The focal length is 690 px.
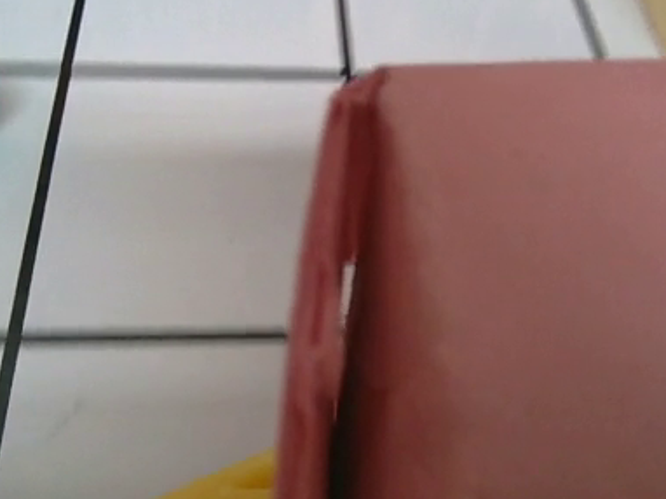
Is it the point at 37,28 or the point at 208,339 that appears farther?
the point at 37,28

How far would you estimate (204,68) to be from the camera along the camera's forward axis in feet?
0.800

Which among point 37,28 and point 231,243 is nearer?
point 231,243

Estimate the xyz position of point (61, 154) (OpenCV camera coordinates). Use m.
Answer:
(-0.087, -0.031, 0.220)

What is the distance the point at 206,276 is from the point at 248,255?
1.4 cm

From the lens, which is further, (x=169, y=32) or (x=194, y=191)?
(x=169, y=32)

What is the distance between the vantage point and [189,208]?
0.214 m

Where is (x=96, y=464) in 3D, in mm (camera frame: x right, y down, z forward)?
(-60, 54, 174)

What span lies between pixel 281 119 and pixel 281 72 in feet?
0.072

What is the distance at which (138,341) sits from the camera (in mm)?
191

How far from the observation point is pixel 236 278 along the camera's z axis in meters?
0.204

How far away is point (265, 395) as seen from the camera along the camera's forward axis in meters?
0.187

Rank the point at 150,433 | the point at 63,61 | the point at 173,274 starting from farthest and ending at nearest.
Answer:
the point at 63,61, the point at 173,274, the point at 150,433

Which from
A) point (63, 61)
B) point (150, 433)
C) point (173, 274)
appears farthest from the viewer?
point (63, 61)

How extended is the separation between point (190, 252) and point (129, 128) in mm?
52

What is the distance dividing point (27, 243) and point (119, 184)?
0.033 meters

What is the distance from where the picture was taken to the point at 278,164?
0.225 metres

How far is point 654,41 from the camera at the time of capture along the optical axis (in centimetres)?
27.3

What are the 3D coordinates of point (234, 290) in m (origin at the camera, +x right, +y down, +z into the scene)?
(-0.029, 0.012, 0.202)

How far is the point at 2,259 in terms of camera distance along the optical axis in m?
0.200

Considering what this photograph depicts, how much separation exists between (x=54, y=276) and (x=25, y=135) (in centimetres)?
5.5

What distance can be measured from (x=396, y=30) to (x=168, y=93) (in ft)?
0.298

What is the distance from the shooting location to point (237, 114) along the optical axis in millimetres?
235
